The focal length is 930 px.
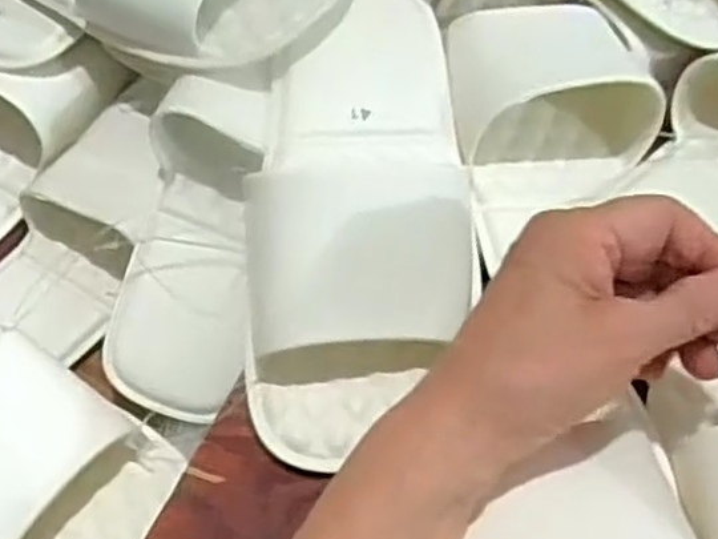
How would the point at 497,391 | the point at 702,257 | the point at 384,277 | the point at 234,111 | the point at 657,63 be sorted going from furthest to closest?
the point at 657,63, the point at 234,111, the point at 384,277, the point at 702,257, the point at 497,391

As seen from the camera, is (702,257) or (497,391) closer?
(497,391)

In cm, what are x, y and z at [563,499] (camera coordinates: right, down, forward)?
(7.0, 7.9, 31.8)

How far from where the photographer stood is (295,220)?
0.375 metres

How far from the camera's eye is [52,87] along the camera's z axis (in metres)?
0.526

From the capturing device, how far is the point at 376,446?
30.6 cm

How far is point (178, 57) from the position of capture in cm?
45.9

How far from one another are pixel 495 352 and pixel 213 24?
0.254m

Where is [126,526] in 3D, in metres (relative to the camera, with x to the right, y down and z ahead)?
(-0.103, 0.114, 0.407)

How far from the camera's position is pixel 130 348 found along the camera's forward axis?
45.4 centimetres

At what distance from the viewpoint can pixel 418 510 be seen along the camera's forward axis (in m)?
0.293

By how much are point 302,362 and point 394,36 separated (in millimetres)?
176

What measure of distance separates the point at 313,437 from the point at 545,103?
0.713 ft

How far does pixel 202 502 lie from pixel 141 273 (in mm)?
131

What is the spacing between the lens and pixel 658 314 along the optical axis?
30.9 cm

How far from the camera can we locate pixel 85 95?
539mm

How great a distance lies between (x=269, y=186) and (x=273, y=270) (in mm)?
34

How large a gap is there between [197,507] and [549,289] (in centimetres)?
17.4

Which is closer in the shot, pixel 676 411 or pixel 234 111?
pixel 676 411

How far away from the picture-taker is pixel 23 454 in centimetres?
39.7

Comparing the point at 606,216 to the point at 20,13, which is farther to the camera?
the point at 20,13

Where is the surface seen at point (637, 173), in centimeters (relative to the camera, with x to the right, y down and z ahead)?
(13.6, -4.7, 46.5)

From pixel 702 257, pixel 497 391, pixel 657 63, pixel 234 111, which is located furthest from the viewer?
pixel 657 63
